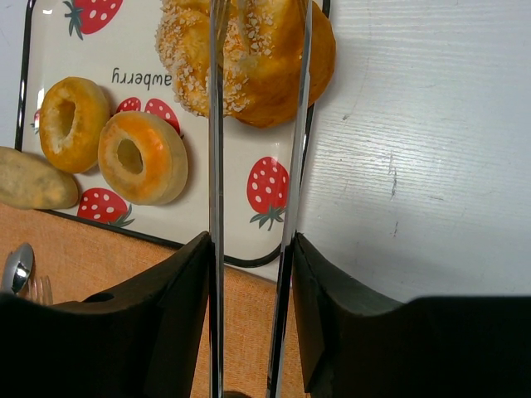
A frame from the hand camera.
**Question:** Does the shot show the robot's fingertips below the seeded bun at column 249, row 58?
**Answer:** Yes

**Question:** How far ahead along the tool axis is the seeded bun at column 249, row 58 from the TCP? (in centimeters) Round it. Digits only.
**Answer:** 11

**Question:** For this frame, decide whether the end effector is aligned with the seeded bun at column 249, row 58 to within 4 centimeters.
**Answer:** Yes

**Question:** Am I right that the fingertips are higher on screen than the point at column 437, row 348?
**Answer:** Yes

